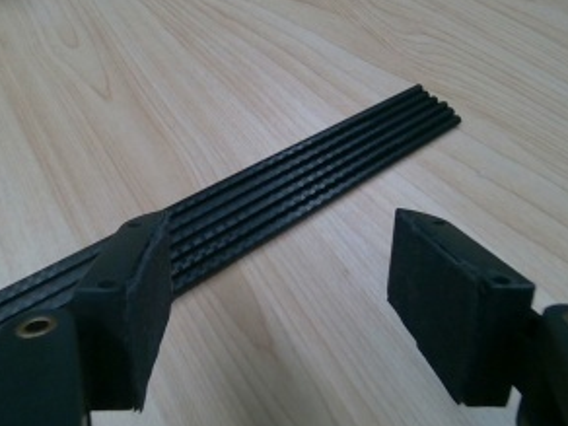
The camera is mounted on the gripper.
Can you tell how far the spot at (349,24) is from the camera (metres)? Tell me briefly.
In camera coordinates, the spot at (349,24) has a depth of 0.232 metres.
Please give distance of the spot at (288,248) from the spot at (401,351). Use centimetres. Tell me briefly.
The 3D distance between the spot at (288,248) and the spot at (401,351) comes to 5.1 centimetres.
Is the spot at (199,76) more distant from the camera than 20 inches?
No
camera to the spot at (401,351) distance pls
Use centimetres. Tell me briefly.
The depth of the spot at (401,351) is 14.1 centimetres.
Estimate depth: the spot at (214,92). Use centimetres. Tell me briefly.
The depth of the spot at (214,92) is 20.1 centimetres.
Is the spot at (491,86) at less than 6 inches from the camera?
No
